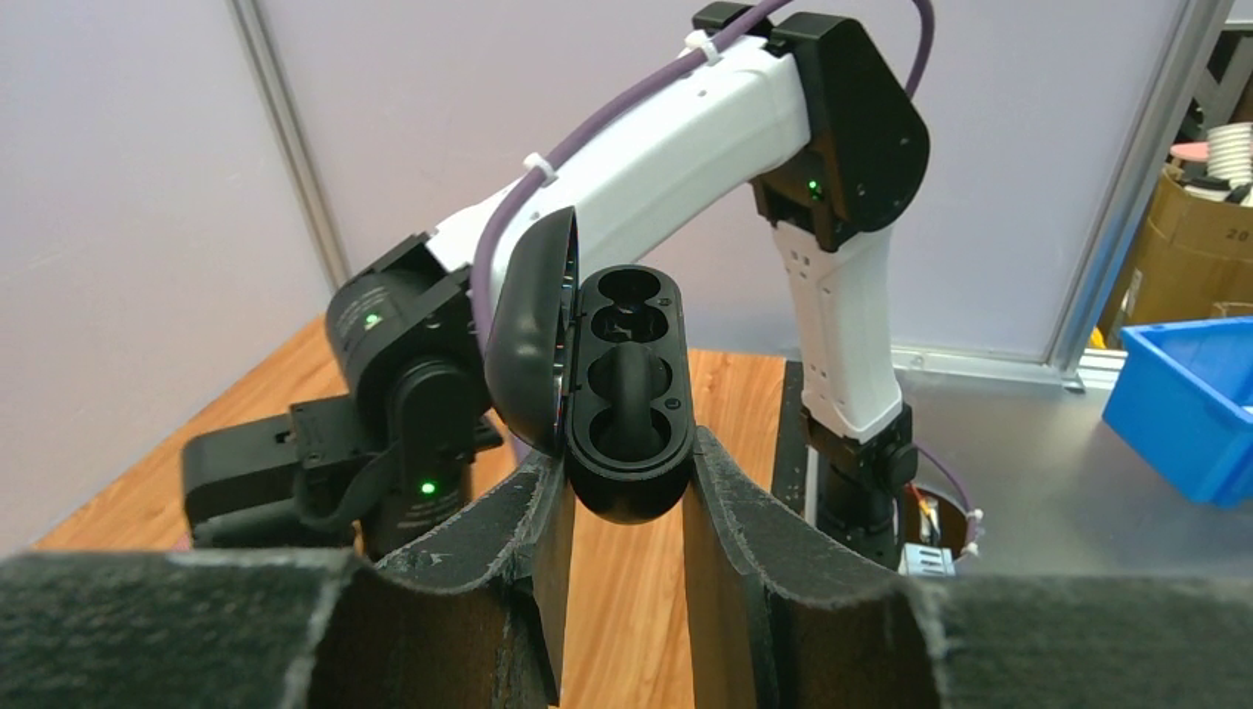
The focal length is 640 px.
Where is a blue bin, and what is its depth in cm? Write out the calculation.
Position in the image: (1176, 412)
Edges: (1178, 324), (1178, 488)
Apparent size = 488 - 324 = 164 px
Actual size ≈ 16.5 cm
Depth = focal length × actual size / apparent size = 640 × 16.5 / 164 = 64.4 cm
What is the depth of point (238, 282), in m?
0.839
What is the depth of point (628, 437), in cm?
11.4
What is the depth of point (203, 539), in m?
0.252
